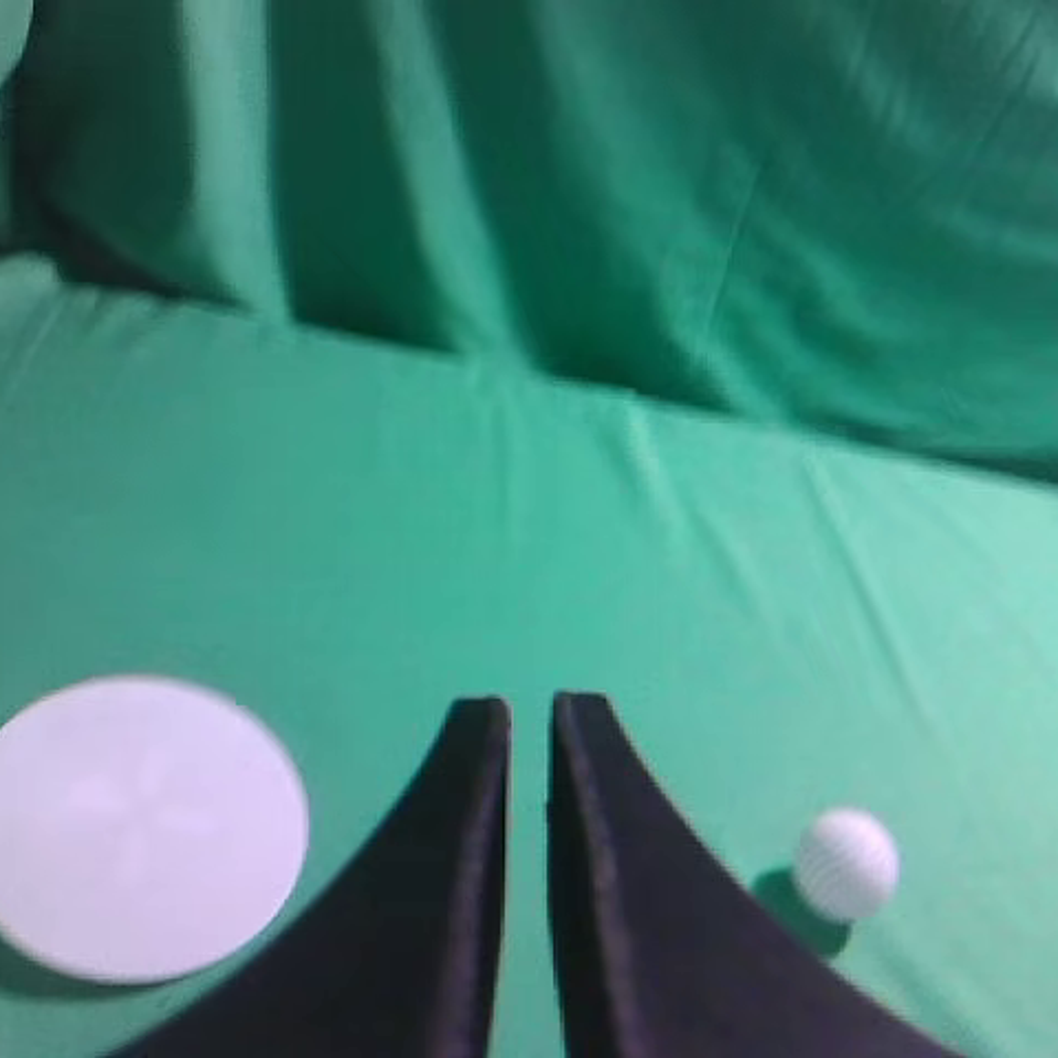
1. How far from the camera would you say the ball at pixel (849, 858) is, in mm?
about 419mm
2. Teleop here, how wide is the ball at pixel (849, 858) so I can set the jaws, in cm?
about 4.0cm
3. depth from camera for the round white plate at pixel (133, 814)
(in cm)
about 38.5cm
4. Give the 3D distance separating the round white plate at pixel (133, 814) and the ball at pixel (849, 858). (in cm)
about 26.7cm
